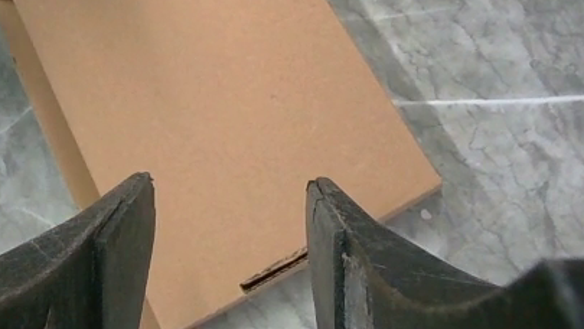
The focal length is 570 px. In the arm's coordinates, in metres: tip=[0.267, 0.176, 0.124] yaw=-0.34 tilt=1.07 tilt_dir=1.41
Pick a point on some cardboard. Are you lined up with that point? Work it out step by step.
Cardboard: at (180, 49)
Going straight down, the gripper lands at: (323, 193)
Gap right in the picture ≈ -0.056 m
Gap up in the picture ≈ 0.063 m
Picture right, in the arm's axes = (cos(yaw), sin(yaw)) = (cos(-0.34), sin(-0.34)) = (0.943, -0.333)
Picture up, in the arm's axes = (-sin(yaw), cos(yaw)) = (0.333, 0.943)
Move = gap right × picture right + gap up × picture up = -0.056 × (0.943, -0.333) + 0.063 × (0.333, 0.943) = (-0.032, 0.078) m
Goal = tip + move = (0.267, 0.176) + (-0.032, 0.078) = (0.235, 0.254) m
Distance to move = √((-0.032)² + 0.078²) = 0.084 m
Lined up (within 0.02 m)? 0.084 ≥ 0.02, so no
